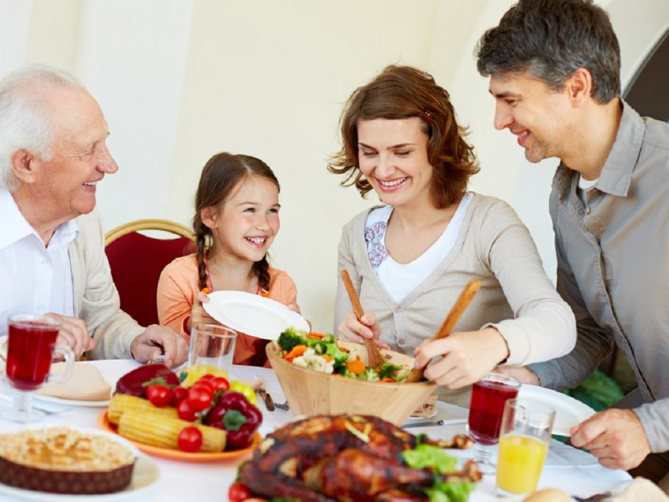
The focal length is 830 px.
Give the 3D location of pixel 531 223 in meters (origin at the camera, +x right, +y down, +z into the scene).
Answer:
(0.99, -0.14, 4.18)

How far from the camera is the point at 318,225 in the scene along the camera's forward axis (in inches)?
160

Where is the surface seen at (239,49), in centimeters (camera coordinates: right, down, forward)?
(-42, -89, 369)

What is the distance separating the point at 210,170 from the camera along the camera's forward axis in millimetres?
2957

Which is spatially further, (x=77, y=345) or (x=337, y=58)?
(x=337, y=58)

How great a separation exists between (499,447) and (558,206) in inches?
45.4

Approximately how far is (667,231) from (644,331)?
28 cm

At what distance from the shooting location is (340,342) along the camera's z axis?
74.2 inches

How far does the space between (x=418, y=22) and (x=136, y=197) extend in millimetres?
1705

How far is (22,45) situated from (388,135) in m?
1.71

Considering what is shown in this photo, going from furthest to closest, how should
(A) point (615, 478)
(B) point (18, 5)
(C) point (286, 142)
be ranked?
1. (C) point (286, 142)
2. (B) point (18, 5)
3. (A) point (615, 478)

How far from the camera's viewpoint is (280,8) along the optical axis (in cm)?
378

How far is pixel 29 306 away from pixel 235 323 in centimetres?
53

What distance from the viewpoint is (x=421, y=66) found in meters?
4.24

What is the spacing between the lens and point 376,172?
236 centimetres

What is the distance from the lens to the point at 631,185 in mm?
2123

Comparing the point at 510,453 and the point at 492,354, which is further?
the point at 492,354

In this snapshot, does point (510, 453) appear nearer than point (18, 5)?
Yes

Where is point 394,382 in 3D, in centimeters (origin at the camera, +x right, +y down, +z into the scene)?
(11, 24, 152)

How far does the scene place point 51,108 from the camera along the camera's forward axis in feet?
6.84

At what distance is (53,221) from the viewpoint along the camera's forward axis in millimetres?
2171

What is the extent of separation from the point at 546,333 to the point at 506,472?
1.74ft

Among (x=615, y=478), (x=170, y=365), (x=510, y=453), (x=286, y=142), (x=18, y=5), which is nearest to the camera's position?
(x=510, y=453)
